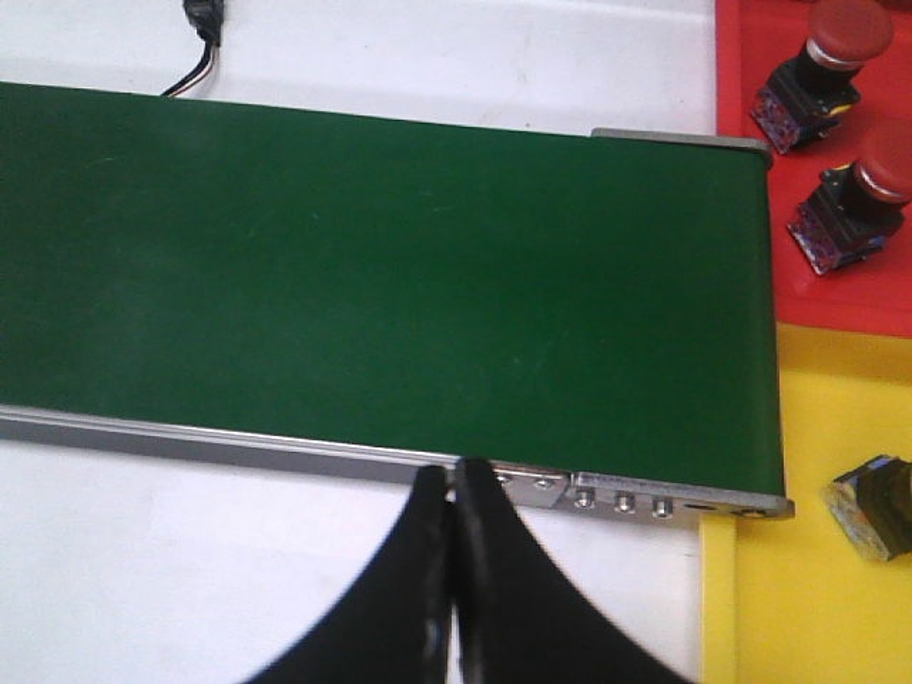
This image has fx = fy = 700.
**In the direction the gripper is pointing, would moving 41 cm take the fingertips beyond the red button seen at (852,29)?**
Yes.

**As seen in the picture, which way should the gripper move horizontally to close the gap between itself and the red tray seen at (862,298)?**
right

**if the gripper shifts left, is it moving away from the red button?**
Yes.

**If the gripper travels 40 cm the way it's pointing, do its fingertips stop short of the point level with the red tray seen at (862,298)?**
No.

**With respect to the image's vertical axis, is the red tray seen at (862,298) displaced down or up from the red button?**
down

